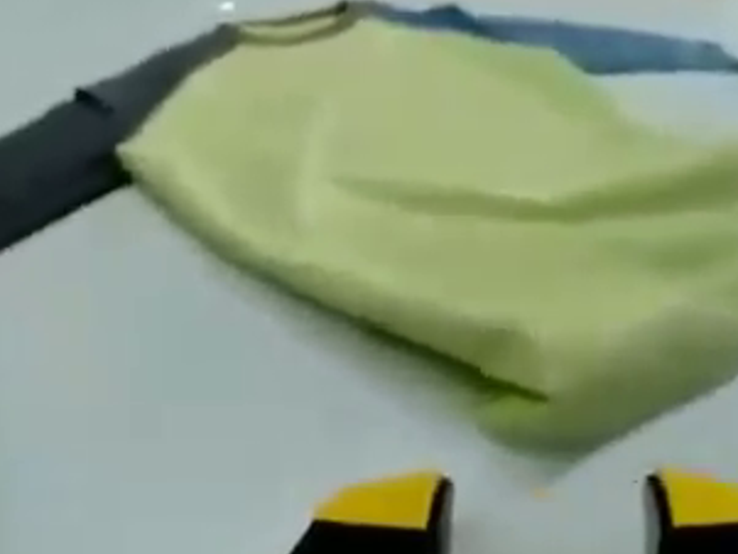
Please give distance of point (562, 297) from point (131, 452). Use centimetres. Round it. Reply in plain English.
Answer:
As the crow flies, point (562, 297) to point (131, 452) is 17 cm.
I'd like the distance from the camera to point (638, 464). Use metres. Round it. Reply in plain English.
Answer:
In camera coordinates, point (638, 464) has a depth of 0.14 m.
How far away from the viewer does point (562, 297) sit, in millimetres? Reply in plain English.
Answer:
The distance from the camera to point (562, 297) is 189 mm.
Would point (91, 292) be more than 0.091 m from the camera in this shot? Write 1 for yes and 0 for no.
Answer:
1
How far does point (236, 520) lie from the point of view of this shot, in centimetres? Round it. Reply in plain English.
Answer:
In camera coordinates, point (236, 520) has a depth of 14 cm.
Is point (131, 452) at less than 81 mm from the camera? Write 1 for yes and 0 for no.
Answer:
0
